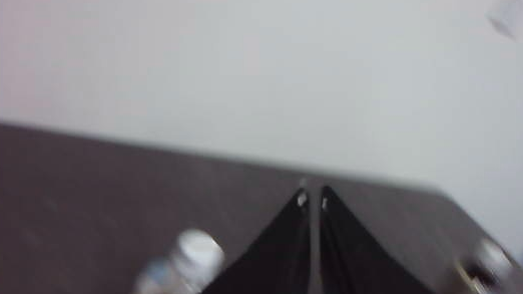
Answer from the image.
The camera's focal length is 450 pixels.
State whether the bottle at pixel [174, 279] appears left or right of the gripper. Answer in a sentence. With respect to the fingers, the bottle at pixel [174, 279] is located on the left.
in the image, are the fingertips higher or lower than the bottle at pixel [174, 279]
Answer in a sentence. The fingertips are higher in the image.
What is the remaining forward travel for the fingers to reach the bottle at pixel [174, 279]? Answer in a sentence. Ignoring sideways offset, the bottle at pixel [174, 279] is ahead of the fingertips along the approach axis by 163 millimeters.
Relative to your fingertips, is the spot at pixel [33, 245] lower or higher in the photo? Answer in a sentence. The spot at pixel [33, 245] is lower in the photo.
